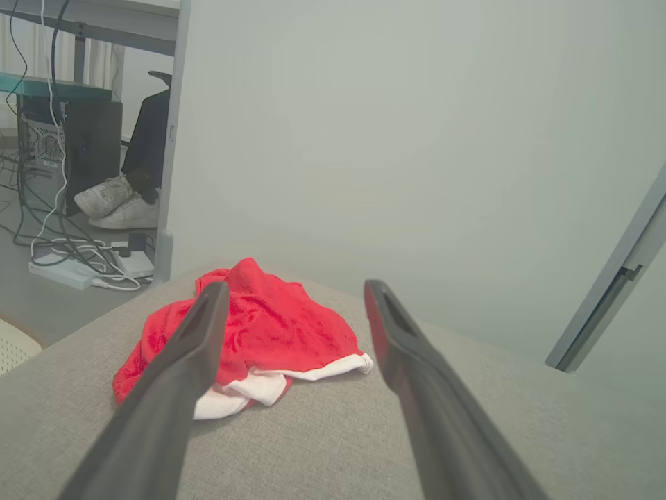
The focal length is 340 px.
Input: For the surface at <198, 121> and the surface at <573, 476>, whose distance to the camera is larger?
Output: The surface at <198, 121>
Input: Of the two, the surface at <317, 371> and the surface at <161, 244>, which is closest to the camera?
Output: The surface at <317, 371>
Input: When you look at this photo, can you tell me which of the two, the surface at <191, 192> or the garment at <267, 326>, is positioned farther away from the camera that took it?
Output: The surface at <191, 192>
